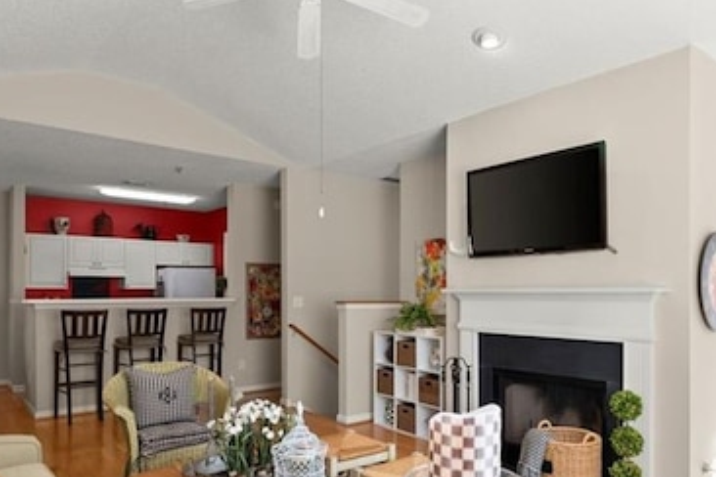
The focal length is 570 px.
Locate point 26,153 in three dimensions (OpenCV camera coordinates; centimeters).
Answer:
(-286, -71, 516)

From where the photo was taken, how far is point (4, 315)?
722 centimetres

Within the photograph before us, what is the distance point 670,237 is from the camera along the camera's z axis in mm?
3070

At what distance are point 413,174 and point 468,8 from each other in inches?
96.6

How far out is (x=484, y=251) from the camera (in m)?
4.04

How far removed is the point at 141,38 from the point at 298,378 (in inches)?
131

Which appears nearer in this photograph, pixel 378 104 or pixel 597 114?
pixel 597 114

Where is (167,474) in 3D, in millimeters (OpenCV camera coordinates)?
(-867, 1085, 2534)

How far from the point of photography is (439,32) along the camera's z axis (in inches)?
133

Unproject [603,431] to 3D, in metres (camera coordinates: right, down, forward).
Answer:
(1.50, 1.18, 3.27)

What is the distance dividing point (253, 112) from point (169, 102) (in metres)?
0.72

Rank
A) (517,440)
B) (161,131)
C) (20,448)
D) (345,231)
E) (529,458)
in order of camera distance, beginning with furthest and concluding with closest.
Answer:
(345,231)
(161,131)
(517,440)
(529,458)
(20,448)

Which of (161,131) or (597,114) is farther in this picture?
(161,131)

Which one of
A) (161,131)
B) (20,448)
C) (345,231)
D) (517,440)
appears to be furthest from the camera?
(345,231)

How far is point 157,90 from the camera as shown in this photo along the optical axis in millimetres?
4848

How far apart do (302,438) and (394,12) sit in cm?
175

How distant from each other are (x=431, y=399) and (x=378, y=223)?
2346 millimetres

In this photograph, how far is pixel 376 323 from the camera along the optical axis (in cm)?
541

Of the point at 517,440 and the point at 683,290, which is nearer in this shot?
the point at 683,290

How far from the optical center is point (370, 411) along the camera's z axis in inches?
208

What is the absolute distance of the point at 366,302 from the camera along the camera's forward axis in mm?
5756

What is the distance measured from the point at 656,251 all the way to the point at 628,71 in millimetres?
1046

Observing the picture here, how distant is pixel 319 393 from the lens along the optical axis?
579 centimetres
